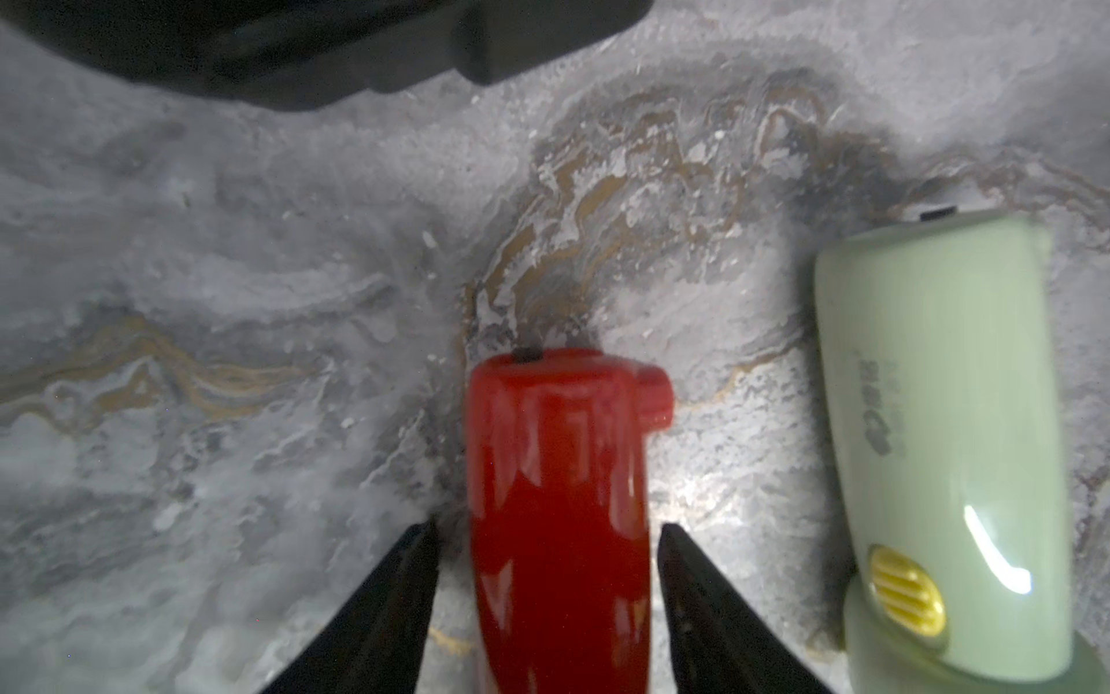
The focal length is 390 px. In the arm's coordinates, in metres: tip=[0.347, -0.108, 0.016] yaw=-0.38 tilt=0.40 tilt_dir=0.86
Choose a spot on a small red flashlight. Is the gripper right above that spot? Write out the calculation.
Small red flashlight: pixel (559, 481)
Where the gripper would land: (547, 547)
Offset right in the image ≈ -0.002 m
Offset up in the image ≈ 0.028 m
Image right, in the arm's axes = (cos(yaw), sin(yaw)) = (cos(-0.38), sin(-0.38)) = (0.929, -0.371)
Image up, in the arm's axes = (-sin(yaw), cos(yaw)) = (0.371, 0.929)
Move = offset right * image right + offset up * image up = -0.002 * (0.929, -0.371) + 0.028 * (0.371, 0.929) = (0.009, 0.027) m
Target = tip + move = (0.347, -0.108) + (0.009, 0.027) = (0.356, -0.081) m
Distance to move = sqrt(0.009^2 + 0.027^2) = 0.028 m
Lined up (within 0.02 m)? 0.028 >= 0.02, so no
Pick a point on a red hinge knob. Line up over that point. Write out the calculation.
Red hinge knob: pixel (651, 403)
Where the gripper would land: (547, 547)
Offset right in the image ≈ 0.016 m
Offset up in the image ≈ 0.040 m
Image right, in the arm's axes = (cos(yaw), sin(yaw)) = (cos(-0.38), sin(-0.38)) = (0.929, -0.371)
Image up, in the arm's axes = (-sin(yaw), cos(yaw)) = (0.371, 0.929)
Move = offset right * image right + offset up * image up = 0.016 * (0.929, -0.371) + 0.040 * (0.371, 0.929) = (0.030, 0.031) m
Target = tip + move = (0.347, -0.108) + (0.030, 0.031) = (0.377, -0.077) m
Distance to move = sqrt(0.030^2 + 0.031^2) = 0.043 m
Lined up to begin with (within 0.02 m)? 0.043 >= 0.02, so no
